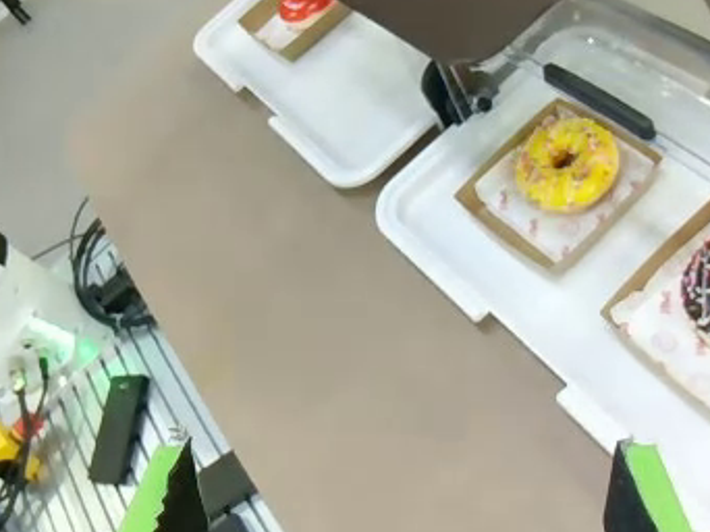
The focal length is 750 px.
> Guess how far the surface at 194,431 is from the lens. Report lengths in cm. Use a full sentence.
Relative to the camera, the surface at 194,431 sits at a depth of 90.3 cm.
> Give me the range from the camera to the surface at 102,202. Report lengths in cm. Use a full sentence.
The surface at 102,202 sits 97.6 cm from the camera.
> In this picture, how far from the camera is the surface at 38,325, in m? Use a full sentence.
Seen from the camera, the surface at 38,325 lies at a depth of 1.005 m.
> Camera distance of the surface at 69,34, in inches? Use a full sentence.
The surface at 69,34 is at a depth of 128.3 in.
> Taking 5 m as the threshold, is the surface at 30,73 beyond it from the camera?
no
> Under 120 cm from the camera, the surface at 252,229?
yes
